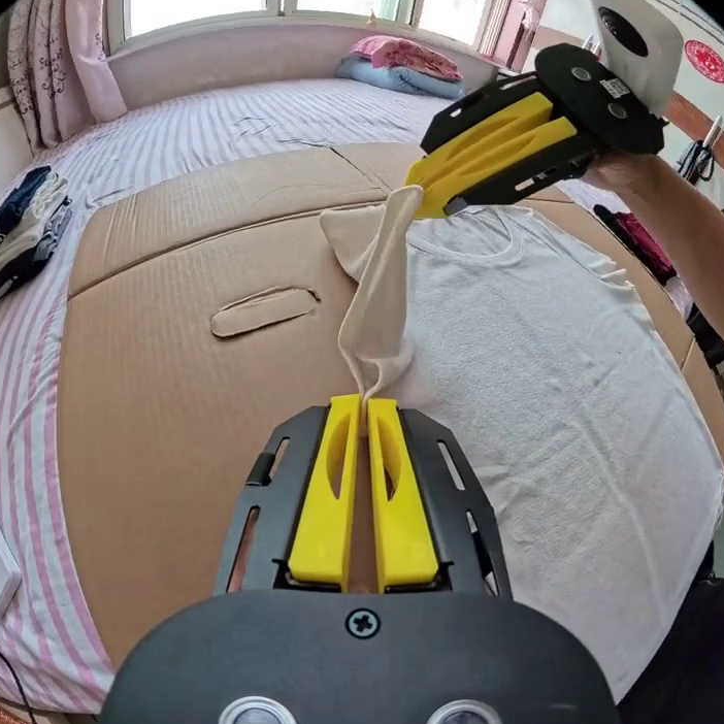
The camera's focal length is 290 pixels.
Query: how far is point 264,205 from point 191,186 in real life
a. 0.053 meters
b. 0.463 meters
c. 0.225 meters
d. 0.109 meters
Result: c.
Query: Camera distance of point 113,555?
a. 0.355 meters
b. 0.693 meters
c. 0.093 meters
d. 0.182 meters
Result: d.
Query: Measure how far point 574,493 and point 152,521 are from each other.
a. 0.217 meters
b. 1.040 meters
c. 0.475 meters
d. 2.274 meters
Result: c.
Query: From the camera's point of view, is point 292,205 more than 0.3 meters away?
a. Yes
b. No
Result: a.
